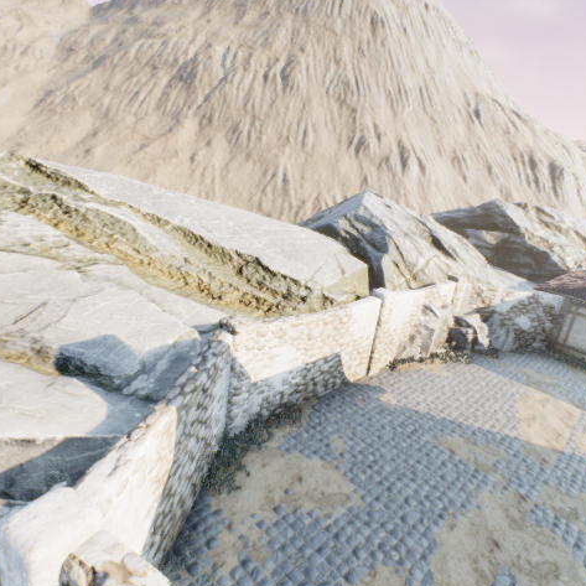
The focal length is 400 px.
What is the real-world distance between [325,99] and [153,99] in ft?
74.3

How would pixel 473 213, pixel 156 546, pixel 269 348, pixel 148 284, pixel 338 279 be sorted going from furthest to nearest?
pixel 473 213 → pixel 338 279 → pixel 148 284 → pixel 269 348 → pixel 156 546

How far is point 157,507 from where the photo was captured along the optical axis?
6394 mm

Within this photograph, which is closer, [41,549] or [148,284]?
[41,549]

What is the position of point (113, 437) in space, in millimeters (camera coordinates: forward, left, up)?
(6526, 2835, -2322)

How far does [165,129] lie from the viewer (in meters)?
50.9

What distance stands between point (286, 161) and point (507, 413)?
4061 centimetres

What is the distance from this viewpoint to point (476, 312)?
62.1 ft

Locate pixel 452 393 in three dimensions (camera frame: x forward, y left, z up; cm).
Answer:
(1414, -595, -373)

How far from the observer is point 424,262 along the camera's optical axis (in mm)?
18940

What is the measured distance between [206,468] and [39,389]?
397 cm

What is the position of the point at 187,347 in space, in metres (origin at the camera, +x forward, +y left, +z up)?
(8.71, 2.23, -1.18)

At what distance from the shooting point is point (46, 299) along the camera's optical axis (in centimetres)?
815

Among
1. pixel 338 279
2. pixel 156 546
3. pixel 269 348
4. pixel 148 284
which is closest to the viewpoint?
pixel 156 546

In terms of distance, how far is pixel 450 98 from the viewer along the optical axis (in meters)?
61.5

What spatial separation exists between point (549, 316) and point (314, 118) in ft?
139

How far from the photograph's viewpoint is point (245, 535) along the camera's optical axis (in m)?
7.73

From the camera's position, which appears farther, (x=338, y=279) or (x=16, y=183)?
(x=338, y=279)

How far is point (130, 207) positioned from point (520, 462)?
14.5 metres

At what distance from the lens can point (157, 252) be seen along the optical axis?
13361 millimetres

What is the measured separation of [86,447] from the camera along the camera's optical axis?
20.8ft

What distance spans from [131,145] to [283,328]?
45.5 meters

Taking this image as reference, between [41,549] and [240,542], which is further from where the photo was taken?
[240,542]
